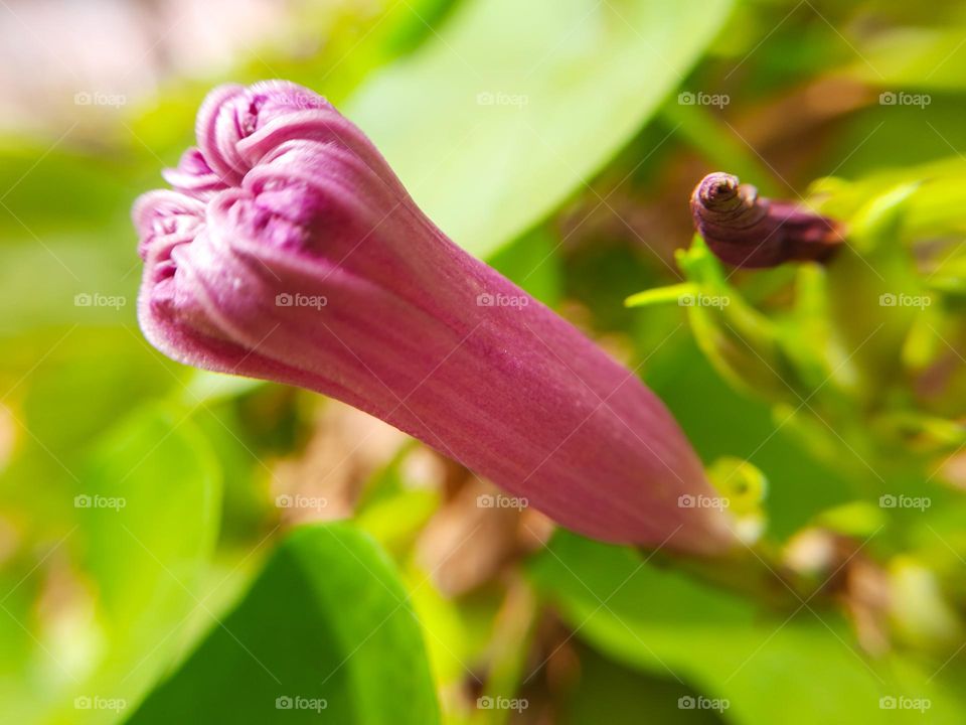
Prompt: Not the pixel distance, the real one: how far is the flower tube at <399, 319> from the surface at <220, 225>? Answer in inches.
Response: 0.5 inches

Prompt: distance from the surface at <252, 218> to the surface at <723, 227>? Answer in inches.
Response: 1.2 inches

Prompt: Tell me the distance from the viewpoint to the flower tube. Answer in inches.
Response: 3.3 inches

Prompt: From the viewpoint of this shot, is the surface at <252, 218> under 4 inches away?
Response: yes

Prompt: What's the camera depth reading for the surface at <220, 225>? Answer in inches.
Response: 3.2 inches

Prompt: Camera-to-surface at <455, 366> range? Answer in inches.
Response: 3.4 inches

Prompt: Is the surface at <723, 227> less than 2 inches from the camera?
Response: no

